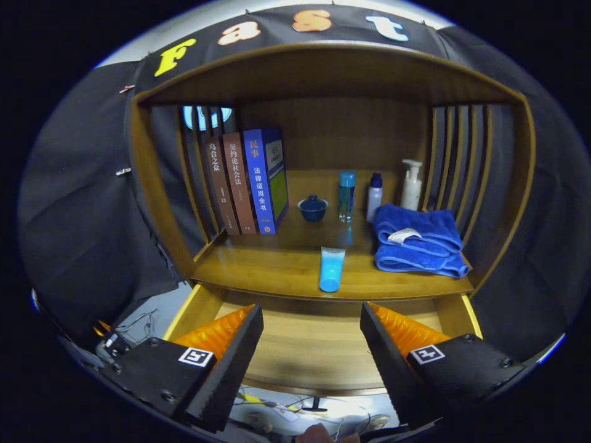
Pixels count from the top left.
| depth difference (pixel [394, 152] farther than pixel [298, 292]) | 16.0 centimetres |
| pixel [244, 323] distance to camera | 10.7 centimetres |
| pixel [236, 211] distance from lens | 44.4 centimetres |
| pixel [372, 95] camera depth | 34.7 centimetres |
| pixel [169, 221] camera range | 28.6 centimetres |
